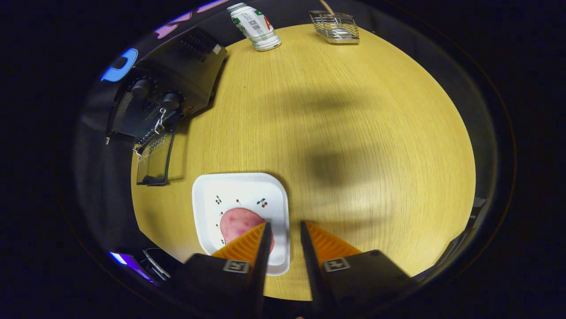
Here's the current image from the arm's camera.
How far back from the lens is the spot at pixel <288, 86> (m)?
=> 0.173
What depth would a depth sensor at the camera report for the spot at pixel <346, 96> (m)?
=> 0.148
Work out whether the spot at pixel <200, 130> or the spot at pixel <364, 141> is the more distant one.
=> spot at pixel <200, 130>
